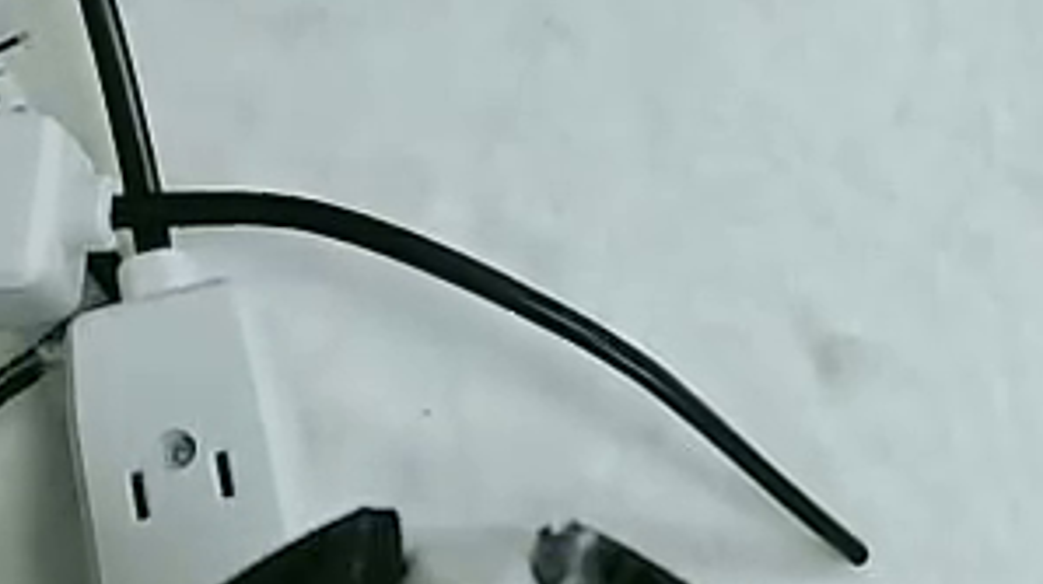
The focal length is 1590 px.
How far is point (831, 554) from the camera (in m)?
0.233
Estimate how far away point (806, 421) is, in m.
0.240
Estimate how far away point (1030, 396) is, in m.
0.241
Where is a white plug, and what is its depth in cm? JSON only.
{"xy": [169, 410], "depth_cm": 22.0}
